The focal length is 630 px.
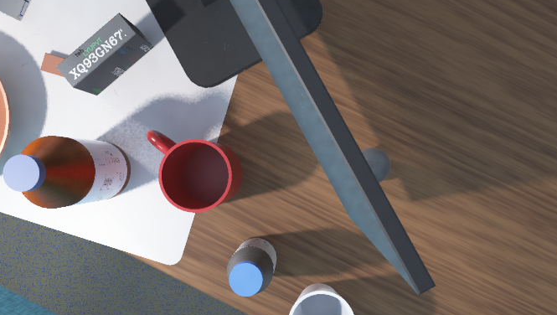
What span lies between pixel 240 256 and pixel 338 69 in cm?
24.5

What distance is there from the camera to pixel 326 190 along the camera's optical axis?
0.702 metres

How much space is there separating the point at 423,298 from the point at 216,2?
402 mm

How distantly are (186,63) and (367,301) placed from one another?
1.092 feet

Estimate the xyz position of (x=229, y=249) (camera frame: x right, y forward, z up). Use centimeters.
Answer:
(-5.5, 70.5, -10.3)

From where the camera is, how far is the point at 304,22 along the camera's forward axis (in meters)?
0.694

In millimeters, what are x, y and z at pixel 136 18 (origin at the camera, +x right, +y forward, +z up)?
(-162, 712, 157)

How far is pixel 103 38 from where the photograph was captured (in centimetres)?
63.6

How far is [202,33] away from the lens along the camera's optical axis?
69.9 centimetres

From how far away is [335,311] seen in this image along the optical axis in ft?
2.283

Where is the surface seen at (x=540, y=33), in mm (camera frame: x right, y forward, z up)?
(291, 695, 138)

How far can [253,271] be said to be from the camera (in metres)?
0.562

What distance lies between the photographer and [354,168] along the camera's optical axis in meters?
0.255

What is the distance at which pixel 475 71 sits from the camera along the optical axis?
697mm

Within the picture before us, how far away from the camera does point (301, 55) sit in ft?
0.842
